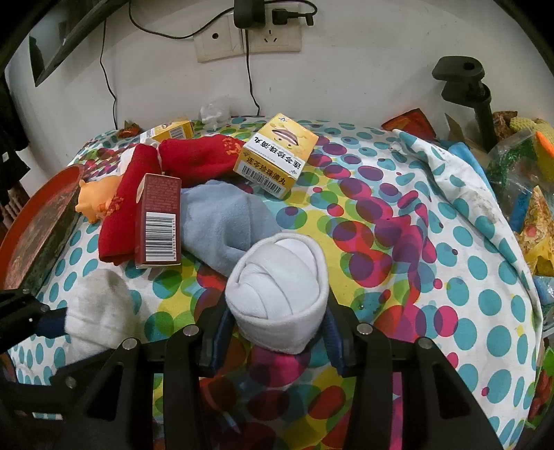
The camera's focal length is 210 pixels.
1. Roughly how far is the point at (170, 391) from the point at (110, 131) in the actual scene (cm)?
60.0 centimeters
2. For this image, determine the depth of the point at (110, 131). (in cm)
37.3 centimeters
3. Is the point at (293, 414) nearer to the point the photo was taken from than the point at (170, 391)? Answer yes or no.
No
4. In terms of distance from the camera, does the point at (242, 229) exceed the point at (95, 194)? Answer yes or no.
No
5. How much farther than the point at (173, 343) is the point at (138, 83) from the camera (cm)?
21.5 centimeters
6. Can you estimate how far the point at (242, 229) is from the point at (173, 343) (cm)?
7.1 centimeters
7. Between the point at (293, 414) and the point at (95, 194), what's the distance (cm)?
25.1 centimeters
